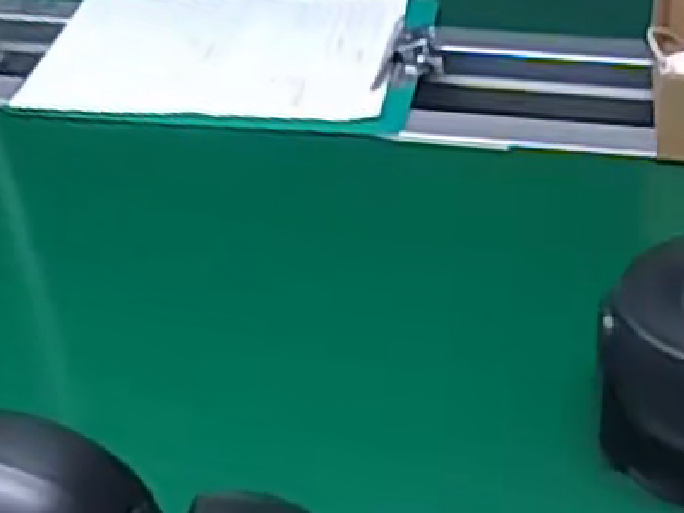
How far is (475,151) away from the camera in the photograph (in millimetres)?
884

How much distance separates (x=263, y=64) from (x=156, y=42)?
9.0 cm

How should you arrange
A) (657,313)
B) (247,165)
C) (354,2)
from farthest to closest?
1. (354,2)
2. (247,165)
3. (657,313)

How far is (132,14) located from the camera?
1007mm

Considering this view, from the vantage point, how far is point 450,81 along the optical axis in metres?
0.958

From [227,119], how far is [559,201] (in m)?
0.252

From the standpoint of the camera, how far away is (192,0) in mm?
1034

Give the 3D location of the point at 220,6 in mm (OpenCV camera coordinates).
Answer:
(-102, -211, 1020)

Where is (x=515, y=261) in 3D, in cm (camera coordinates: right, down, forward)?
(12.9, 0.4, 89.5)

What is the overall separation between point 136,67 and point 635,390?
0.525 m

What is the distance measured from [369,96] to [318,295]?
6.21 inches

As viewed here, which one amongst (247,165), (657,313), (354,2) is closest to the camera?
(657,313)

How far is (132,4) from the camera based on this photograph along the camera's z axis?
101.8 centimetres

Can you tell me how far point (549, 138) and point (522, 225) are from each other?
6.9cm

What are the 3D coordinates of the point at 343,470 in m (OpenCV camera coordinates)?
(0.002, 0.158, 0.898)

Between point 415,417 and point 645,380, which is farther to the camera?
point 415,417

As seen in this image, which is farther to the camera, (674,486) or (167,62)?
(167,62)

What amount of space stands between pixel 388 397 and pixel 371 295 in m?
0.076

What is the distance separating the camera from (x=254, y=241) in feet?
2.944

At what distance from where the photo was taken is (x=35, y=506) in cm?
49.3

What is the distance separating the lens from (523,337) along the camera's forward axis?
896 millimetres

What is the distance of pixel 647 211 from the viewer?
880mm

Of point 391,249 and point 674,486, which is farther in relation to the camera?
point 391,249
